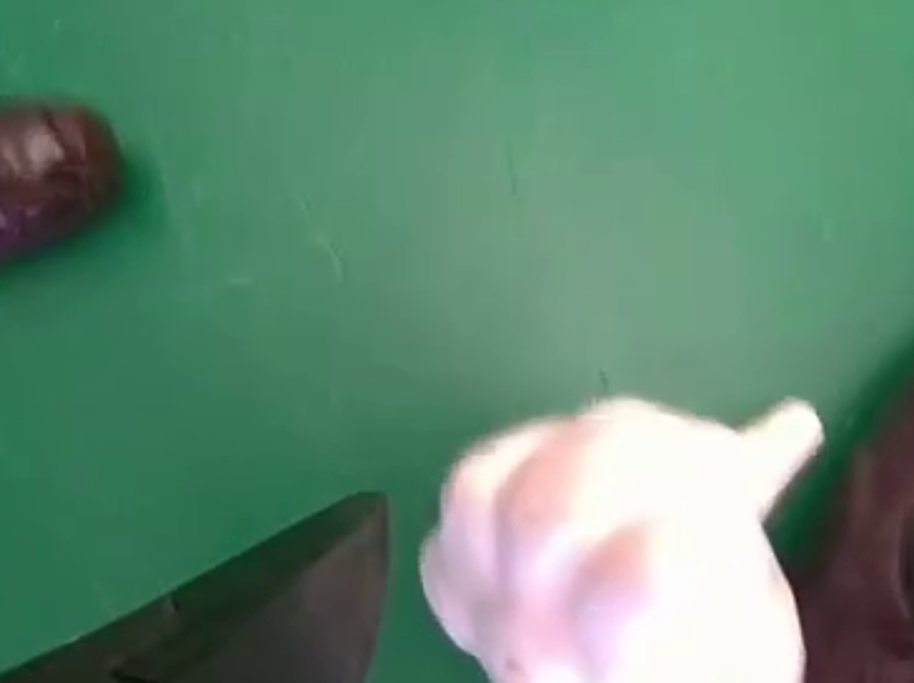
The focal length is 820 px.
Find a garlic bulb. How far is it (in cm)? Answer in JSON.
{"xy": [622, 591], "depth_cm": 9.5}
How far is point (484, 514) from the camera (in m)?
0.107
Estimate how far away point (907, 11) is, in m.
0.168
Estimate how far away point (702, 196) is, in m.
0.159
